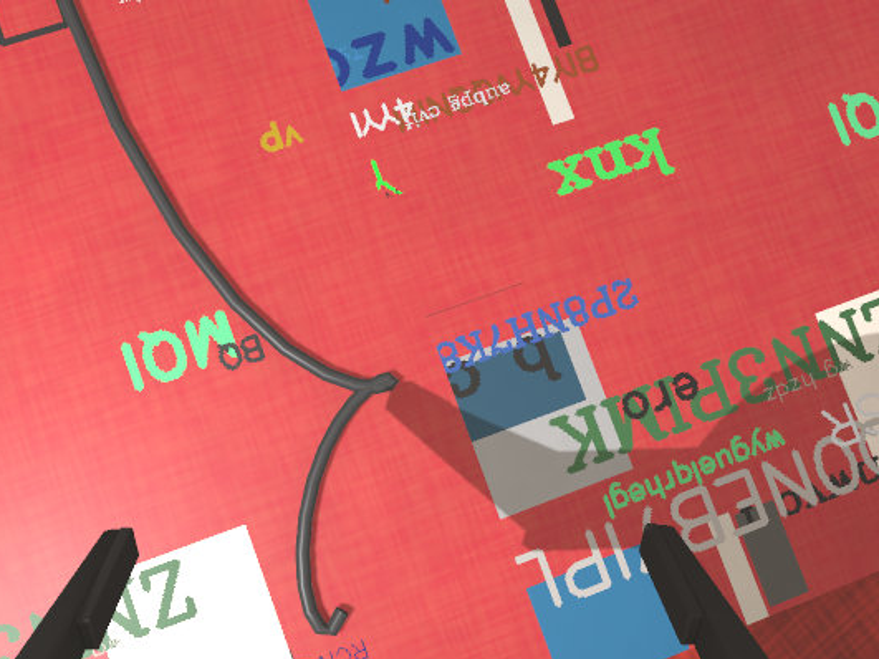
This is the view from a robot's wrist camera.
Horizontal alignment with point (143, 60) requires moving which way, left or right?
Going by the photo, left.
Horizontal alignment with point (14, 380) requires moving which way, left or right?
Going by the photo, left.
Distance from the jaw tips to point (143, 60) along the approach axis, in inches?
6.7 in in the pointing direction.
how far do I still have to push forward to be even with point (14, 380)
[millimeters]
Close to 102 mm.
